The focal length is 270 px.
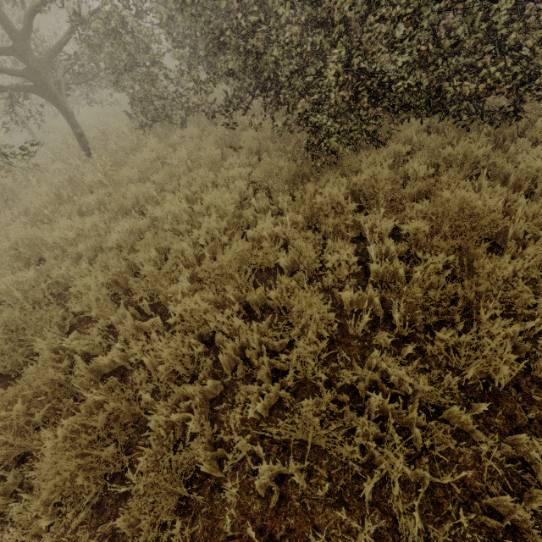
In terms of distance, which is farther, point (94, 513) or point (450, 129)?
point (450, 129)

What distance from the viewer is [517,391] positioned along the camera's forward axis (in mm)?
2361

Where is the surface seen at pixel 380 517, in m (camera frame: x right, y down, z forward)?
(0.80, 1.80, 1.99)

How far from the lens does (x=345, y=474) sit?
219 cm

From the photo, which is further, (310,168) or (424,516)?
(310,168)

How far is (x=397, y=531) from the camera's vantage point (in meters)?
1.92

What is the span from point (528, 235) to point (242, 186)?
4273mm

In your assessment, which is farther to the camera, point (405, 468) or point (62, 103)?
point (62, 103)

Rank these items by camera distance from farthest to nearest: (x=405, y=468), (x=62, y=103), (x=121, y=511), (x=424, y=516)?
(x=62, y=103), (x=121, y=511), (x=424, y=516), (x=405, y=468)

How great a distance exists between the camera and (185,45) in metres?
7.95

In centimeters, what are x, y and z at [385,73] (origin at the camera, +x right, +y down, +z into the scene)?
(150, -258, 354)

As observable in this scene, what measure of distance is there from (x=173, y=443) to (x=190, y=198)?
14.1 ft

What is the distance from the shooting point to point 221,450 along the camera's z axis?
7.65ft

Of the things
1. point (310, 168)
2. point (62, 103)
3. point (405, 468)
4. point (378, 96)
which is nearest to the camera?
point (405, 468)

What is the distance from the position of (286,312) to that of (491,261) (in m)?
2.33

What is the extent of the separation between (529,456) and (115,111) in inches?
565

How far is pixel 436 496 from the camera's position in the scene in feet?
6.57

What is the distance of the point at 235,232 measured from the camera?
454 centimetres

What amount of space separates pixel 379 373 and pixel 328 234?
1924 mm

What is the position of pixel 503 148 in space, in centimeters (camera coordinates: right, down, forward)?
(398, -210, 464)

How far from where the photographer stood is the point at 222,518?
214 cm

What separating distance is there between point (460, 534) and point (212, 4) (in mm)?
9986

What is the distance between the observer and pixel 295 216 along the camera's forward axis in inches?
163
